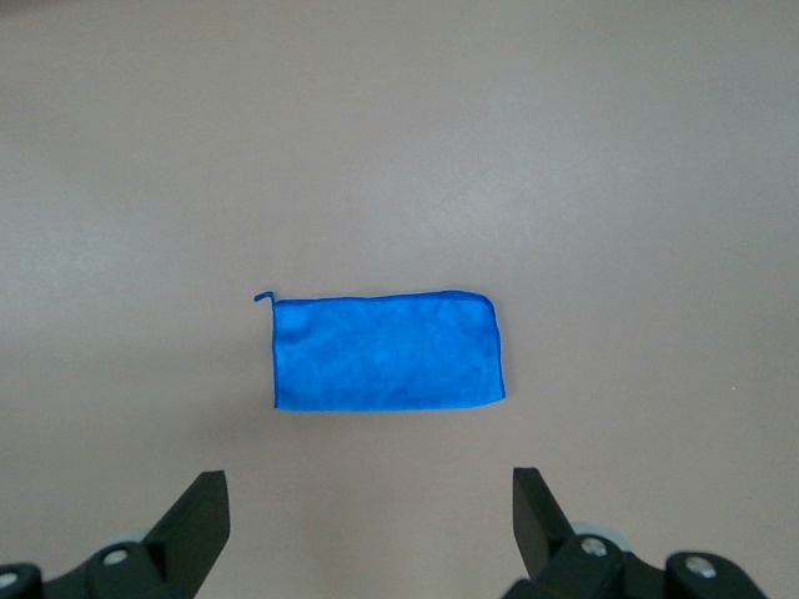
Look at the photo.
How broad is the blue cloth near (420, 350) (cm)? ~14.6cm
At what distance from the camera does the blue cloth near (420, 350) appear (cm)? ~61.7cm
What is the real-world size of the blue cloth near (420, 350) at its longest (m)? ~0.290m
